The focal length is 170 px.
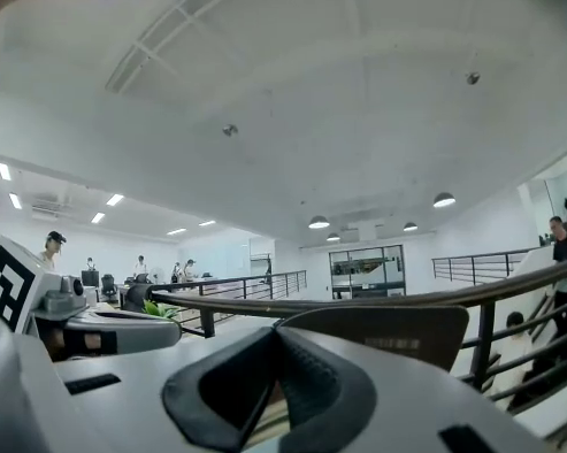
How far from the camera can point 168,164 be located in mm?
2385

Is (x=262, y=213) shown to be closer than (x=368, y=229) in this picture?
Yes

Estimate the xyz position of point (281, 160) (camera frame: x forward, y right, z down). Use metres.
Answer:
(3.653, -0.043, -1.427)

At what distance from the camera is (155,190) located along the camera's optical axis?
2.29 metres

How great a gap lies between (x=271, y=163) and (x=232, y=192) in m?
1.06

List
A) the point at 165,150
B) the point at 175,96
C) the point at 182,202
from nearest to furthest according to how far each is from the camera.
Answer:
the point at 175,96, the point at 165,150, the point at 182,202

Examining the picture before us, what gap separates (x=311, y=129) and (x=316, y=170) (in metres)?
1.22

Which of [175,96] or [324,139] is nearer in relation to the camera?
[175,96]

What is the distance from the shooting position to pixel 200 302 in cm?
90.3

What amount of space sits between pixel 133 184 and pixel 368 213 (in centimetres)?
691.5

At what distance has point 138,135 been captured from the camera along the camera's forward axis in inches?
75.27

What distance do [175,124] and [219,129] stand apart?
72.9 centimetres

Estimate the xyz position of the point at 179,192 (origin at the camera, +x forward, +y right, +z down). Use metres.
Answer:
(2.640, -1.728, -0.598)

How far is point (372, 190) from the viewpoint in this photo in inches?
191.67

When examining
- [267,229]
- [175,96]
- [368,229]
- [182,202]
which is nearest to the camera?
[175,96]

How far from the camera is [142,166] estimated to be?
205.0 cm

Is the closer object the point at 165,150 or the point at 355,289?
the point at 165,150

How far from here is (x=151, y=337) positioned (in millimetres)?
103

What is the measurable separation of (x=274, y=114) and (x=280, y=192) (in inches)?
94.24

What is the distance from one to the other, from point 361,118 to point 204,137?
9.087ft

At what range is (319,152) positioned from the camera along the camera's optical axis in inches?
137.51

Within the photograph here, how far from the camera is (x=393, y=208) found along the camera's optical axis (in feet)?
19.33

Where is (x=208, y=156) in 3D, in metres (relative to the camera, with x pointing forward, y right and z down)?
(2.928, -1.345, -1.289)
